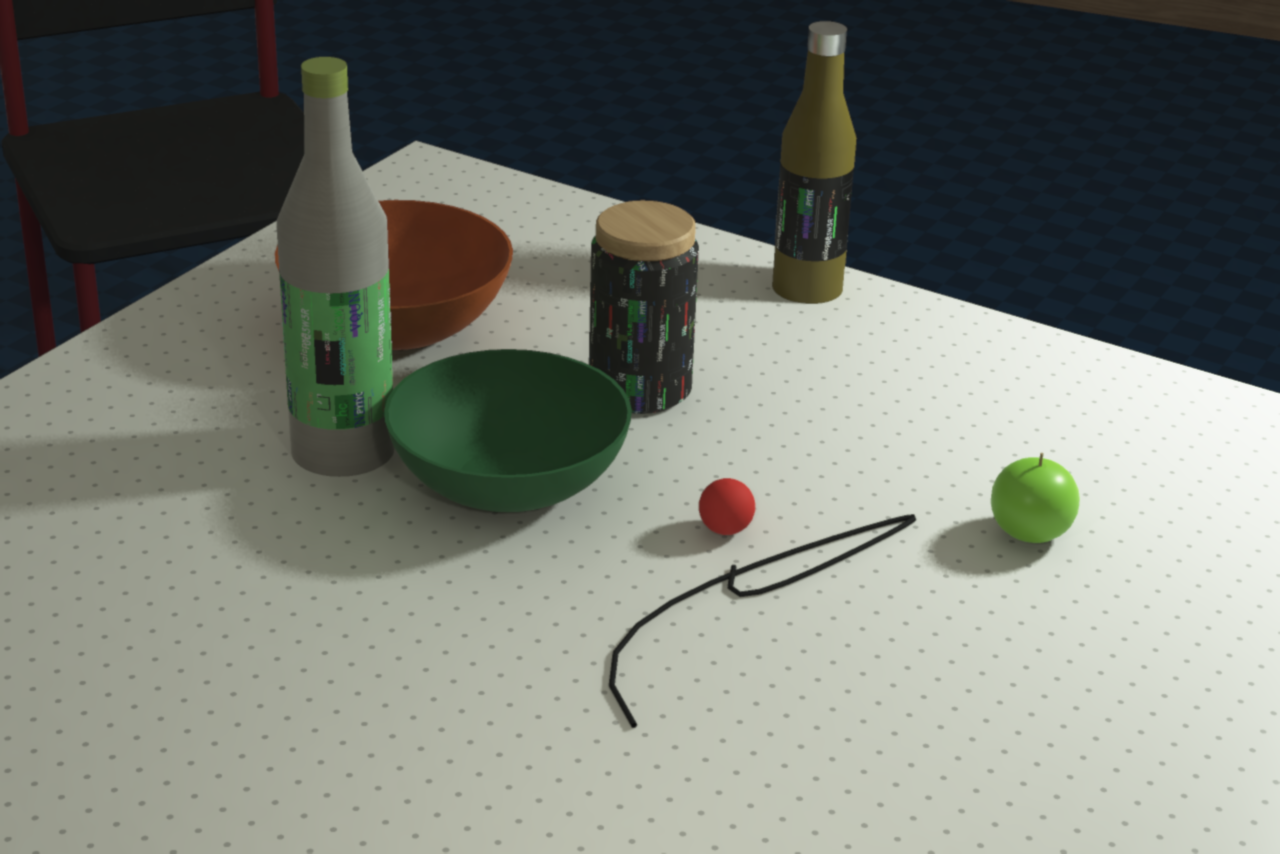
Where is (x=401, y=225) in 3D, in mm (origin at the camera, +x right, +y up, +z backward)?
(-198, 168, -1820)

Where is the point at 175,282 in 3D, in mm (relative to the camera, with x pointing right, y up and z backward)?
(-387, 120, -1822)

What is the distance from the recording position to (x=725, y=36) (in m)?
4.839

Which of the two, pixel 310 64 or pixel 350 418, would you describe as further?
pixel 350 418

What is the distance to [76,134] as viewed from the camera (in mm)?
3201

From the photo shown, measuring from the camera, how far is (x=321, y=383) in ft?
5.049

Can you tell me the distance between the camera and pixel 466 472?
148.0 centimetres

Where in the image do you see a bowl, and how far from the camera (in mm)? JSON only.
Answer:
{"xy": [508, 427], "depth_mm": 1622}

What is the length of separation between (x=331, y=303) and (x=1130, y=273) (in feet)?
8.738

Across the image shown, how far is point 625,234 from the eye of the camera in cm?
159.9

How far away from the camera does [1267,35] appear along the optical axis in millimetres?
4921

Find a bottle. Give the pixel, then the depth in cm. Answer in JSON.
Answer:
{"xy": [334, 292], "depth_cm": 150.0}

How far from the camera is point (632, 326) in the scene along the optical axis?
1620 mm

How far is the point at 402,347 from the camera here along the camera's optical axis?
5.618 ft

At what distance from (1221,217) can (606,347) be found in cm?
275.5

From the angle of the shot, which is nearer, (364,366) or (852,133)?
(364,366)

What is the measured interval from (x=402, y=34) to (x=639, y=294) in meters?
3.319

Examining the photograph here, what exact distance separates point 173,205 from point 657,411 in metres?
1.527

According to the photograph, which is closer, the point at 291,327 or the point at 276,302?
the point at 291,327
